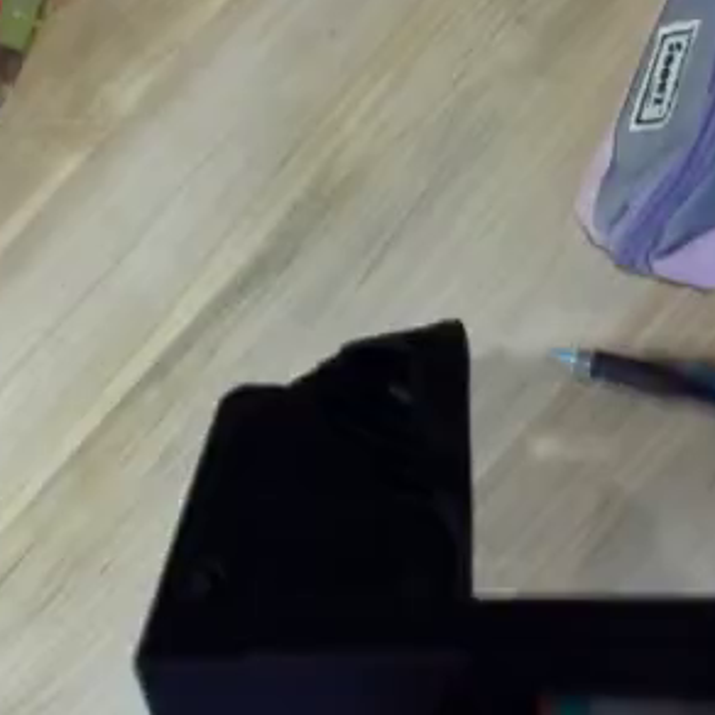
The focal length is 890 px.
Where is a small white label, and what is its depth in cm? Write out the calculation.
Position in the image: (677, 33)
Opposite edges: (647, 127), (680, 22)
Span in pixels = sqrt((680 - 647)**2 + (127 - 22)**2) = 110 px
Real span ~ 3.7 cm
Depth = focal length * real span / span in pixels = 890 * 3.7 / 110 = 29.9 cm
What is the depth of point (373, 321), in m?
0.37
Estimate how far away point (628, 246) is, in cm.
31.8
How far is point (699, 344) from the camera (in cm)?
35.1
